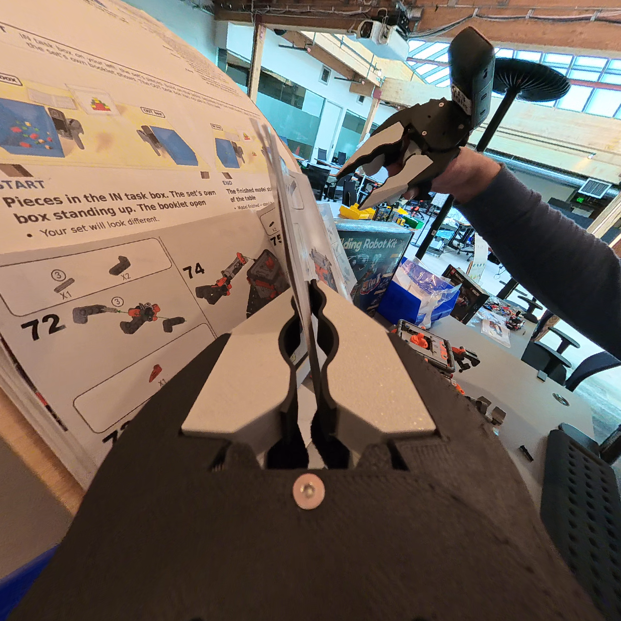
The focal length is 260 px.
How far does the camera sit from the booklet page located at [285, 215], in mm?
Roughly 104 mm

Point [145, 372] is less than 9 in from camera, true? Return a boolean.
True

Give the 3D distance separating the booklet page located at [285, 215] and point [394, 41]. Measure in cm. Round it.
Roughly 500 cm

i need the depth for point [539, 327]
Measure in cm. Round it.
Roughly 267 cm

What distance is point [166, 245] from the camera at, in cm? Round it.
Roughly 16 cm

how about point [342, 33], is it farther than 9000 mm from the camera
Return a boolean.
False

